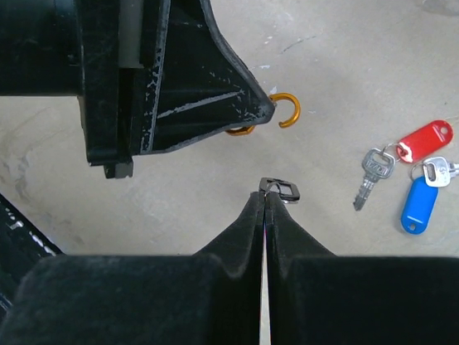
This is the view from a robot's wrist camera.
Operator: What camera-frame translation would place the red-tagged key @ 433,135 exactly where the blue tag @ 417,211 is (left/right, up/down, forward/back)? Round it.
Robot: left 2cm, down 6cm and back 0cm
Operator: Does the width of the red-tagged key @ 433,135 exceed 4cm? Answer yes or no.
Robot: no
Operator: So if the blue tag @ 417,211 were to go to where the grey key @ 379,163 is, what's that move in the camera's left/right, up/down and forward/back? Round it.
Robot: left 3cm, up 4cm and forward 1cm
